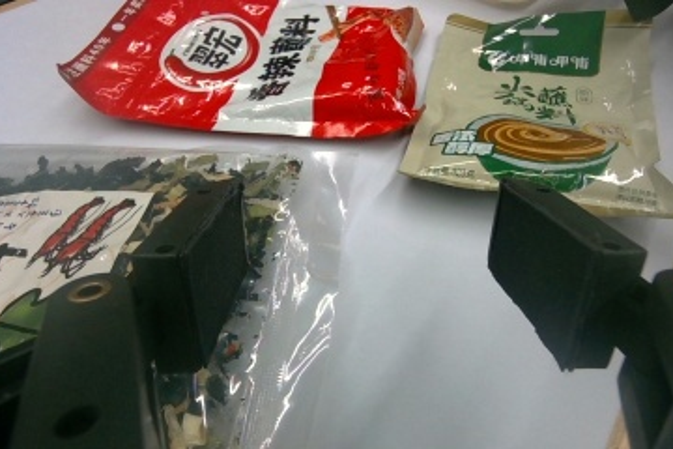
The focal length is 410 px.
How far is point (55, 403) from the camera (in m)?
0.050
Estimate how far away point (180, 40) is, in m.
0.283
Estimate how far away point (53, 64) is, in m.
0.293
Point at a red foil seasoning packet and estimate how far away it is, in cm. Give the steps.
Position in the image: (257, 66)
Opposite edges: (76, 57), (414, 75)
Size in the image = sqrt((414 - 76)^2 + (75 - 57)^2) = 338 px
Real size ≈ 21.1 cm
Distance = focal length * real size / size in the image = 410 * 21.1 / 338 = 25.6 cm
